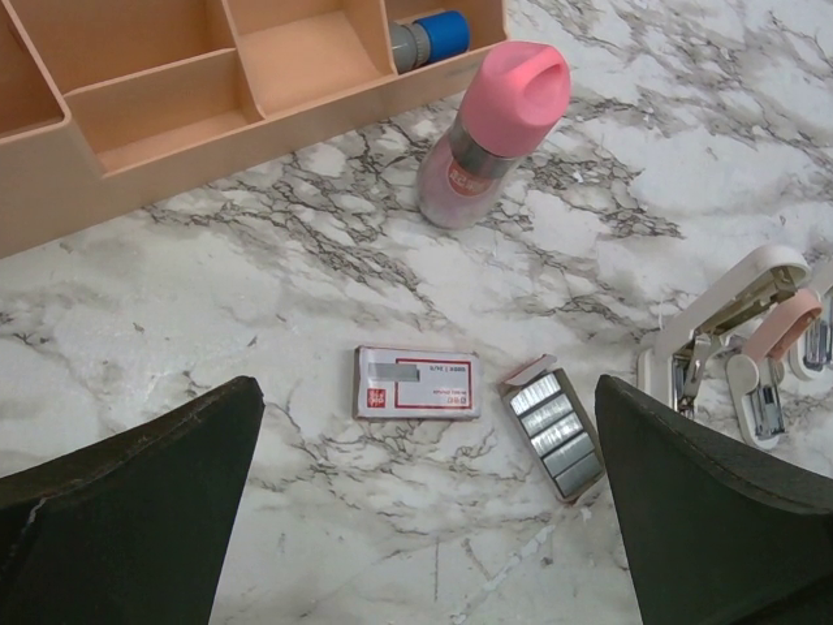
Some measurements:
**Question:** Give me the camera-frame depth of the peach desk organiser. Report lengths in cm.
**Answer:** 27.9 centimeters

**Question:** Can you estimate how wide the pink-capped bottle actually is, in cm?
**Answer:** 3.6 centimeters

